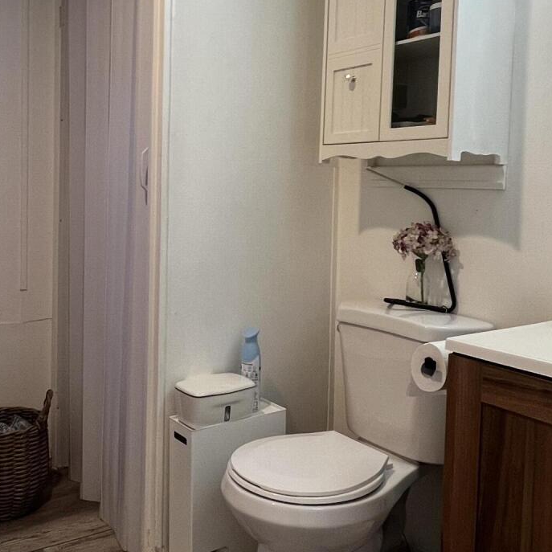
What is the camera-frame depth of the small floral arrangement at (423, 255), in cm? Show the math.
Edges: (424, 221), (424, 304)
Actual span across the view ≈ 23.0 cm
Span in pixels = 304 - 221 = 83 px
Focal length ≈ 600 px
Distance from the camera = focal length · actual span / span in pixels = 600 · 23.0 / 83 = 166.3 cm
